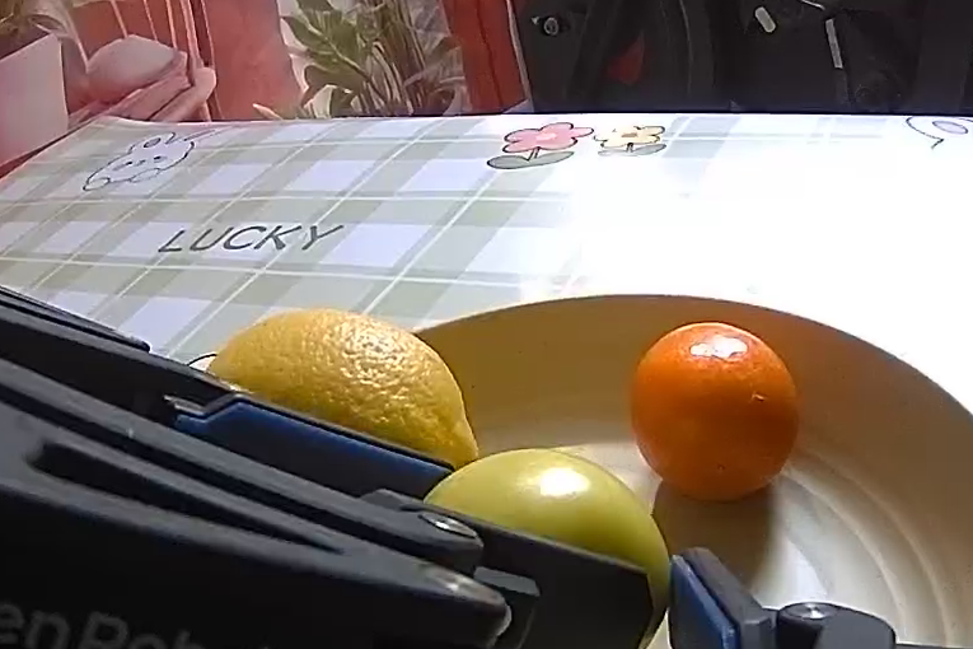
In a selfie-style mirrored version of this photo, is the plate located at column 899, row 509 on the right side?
No.
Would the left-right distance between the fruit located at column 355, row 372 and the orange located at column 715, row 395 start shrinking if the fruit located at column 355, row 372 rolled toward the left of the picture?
No.
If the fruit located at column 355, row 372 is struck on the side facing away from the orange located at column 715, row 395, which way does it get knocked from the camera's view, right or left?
Right.
